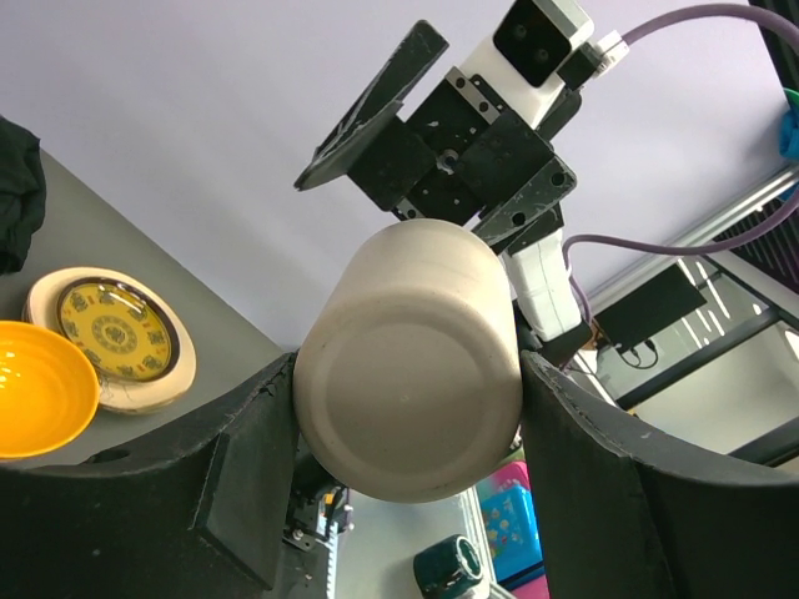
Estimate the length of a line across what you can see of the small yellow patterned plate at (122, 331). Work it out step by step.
Actual span ≈ 15.1 cm
Opposite edges: (72, 282), (165, 375)
Span in the image = √((165 − 72)² + (375 − 282)²) = 132 px
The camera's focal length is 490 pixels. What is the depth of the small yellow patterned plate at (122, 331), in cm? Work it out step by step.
Distance = focal length × actual span / span in the image = 490 × 15.1 / 132 = 56.1 cm
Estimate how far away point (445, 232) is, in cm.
16.3
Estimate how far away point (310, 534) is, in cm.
66.7
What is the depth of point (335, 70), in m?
0.733
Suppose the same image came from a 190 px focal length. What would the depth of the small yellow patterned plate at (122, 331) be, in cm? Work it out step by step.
Distance = focal length × actual span / span in the image = 190 × 15.1 / 132 = 21.7 cm
